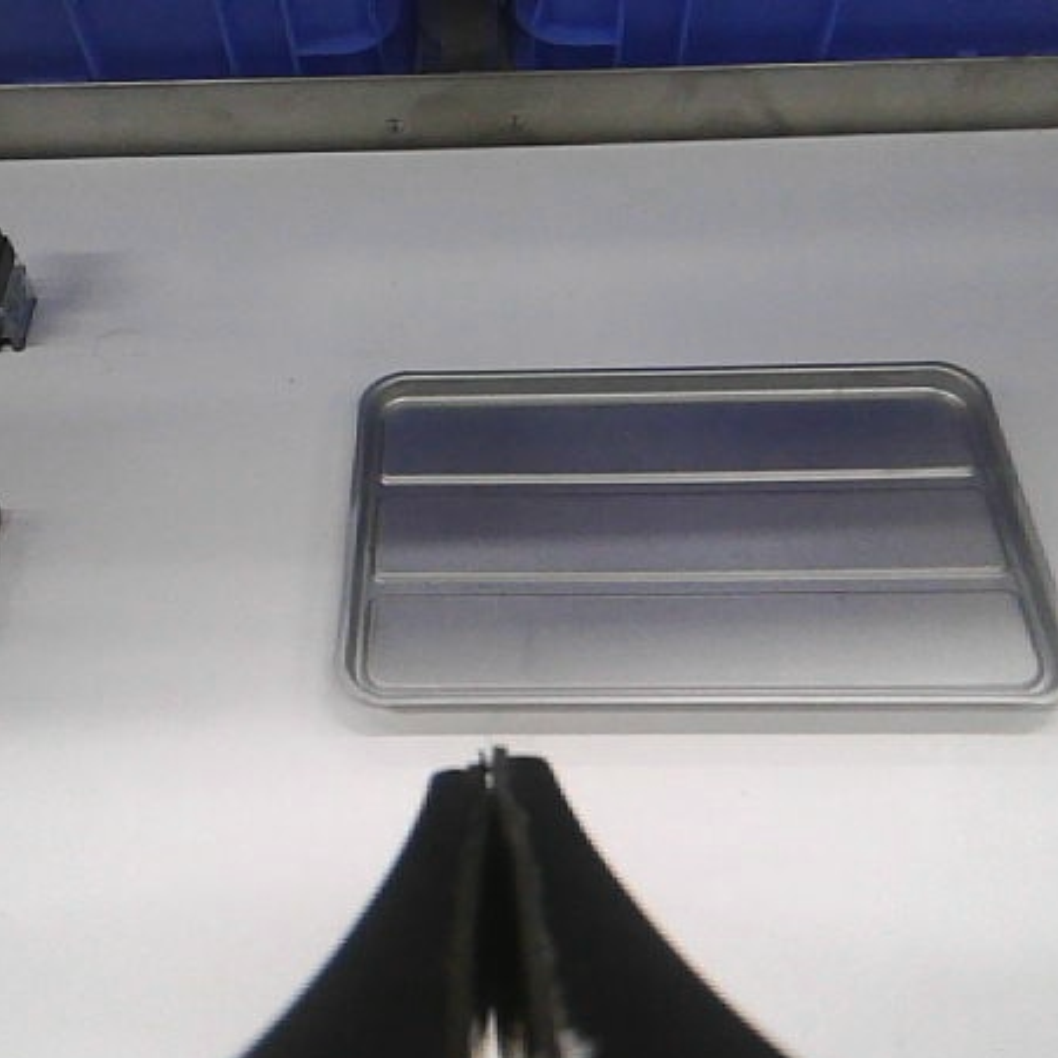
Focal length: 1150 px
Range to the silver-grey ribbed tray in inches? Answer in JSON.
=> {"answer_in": 16.1}
